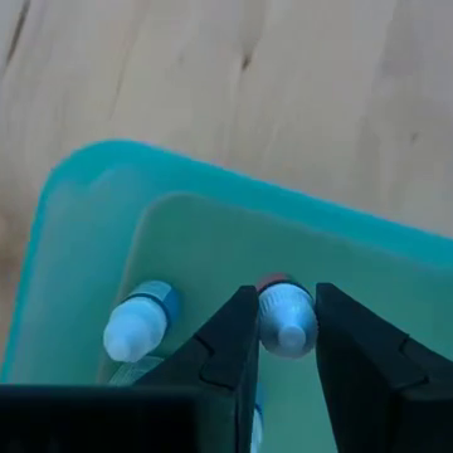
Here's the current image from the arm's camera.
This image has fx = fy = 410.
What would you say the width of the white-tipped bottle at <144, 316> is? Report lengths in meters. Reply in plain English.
About 0.017 metres.
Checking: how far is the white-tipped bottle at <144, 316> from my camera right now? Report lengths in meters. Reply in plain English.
It's about 0.124 metres away.
